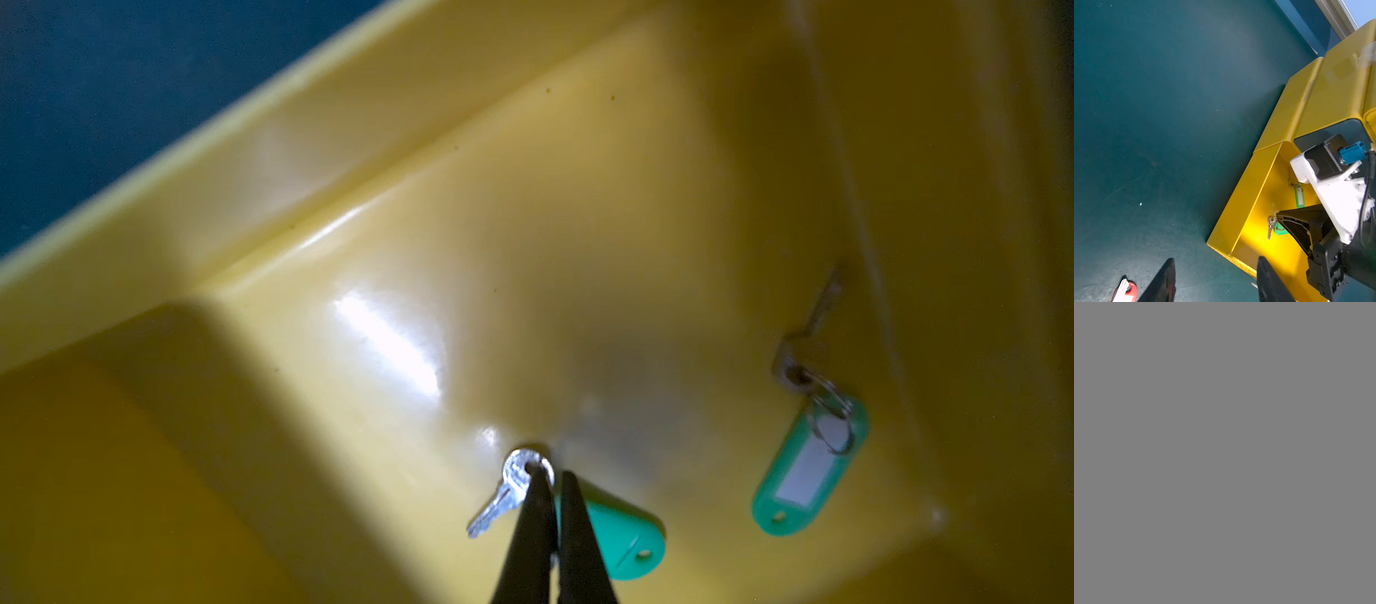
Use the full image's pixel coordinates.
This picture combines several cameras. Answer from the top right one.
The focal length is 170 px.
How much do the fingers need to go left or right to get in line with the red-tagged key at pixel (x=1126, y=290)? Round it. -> Left 9cm
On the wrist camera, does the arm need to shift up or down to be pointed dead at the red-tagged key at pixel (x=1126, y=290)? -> Down
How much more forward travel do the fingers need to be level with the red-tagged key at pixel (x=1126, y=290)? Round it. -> 3cm
